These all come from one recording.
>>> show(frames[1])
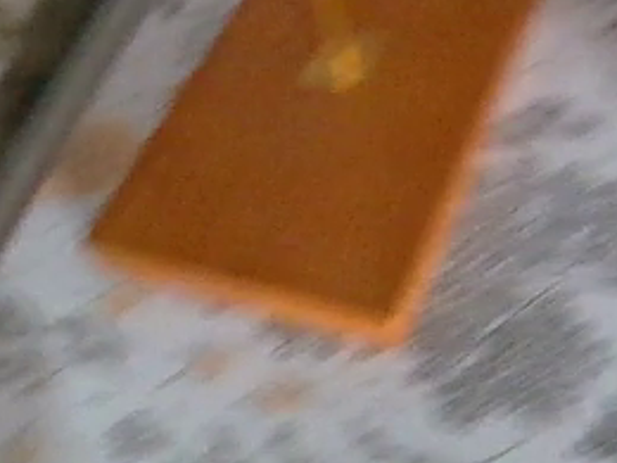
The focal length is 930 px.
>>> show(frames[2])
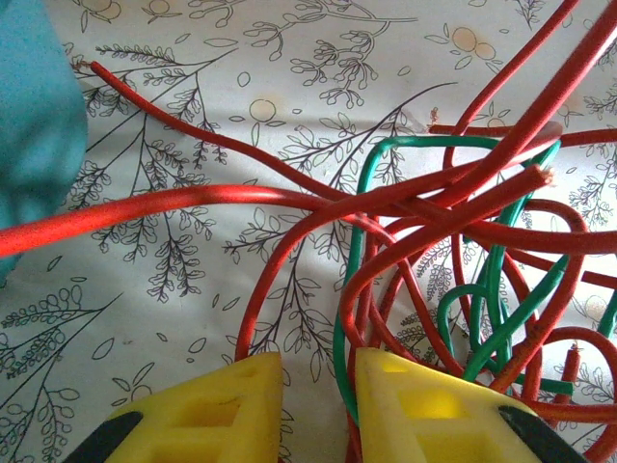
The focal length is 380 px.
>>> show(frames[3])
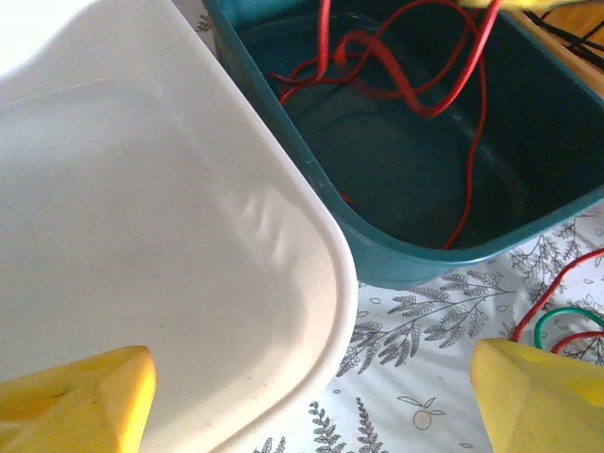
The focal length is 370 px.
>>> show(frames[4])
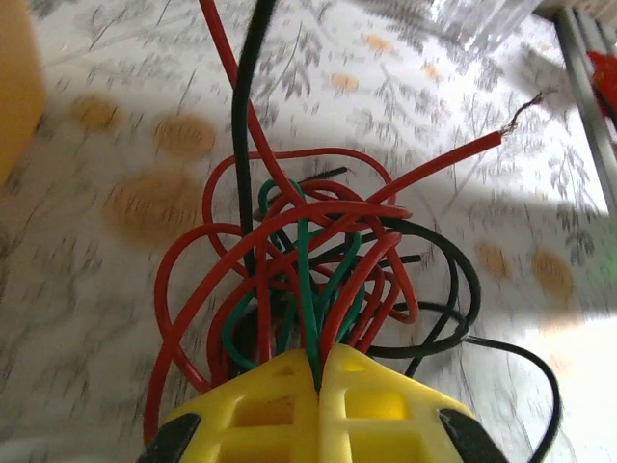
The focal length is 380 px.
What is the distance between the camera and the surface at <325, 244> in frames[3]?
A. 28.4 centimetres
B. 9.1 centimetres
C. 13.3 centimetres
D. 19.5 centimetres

C

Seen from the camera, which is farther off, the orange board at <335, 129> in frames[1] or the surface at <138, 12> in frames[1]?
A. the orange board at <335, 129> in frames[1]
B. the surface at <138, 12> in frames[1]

B

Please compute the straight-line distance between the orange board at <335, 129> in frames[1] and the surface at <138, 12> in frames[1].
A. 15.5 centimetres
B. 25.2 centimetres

A

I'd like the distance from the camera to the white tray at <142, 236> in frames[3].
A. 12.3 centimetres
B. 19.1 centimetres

B

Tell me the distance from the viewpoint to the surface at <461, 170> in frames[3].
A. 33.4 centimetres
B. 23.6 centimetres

B

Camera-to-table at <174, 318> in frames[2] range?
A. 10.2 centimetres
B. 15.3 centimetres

A

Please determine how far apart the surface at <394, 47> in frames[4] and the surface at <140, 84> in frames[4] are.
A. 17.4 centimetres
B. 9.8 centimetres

A

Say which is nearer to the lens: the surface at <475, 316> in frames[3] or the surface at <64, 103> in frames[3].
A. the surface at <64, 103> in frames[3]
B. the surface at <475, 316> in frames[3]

B

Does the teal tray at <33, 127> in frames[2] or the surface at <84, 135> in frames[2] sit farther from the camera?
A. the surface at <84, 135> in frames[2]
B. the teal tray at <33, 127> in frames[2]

A

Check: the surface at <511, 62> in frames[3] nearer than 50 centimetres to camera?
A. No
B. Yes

B

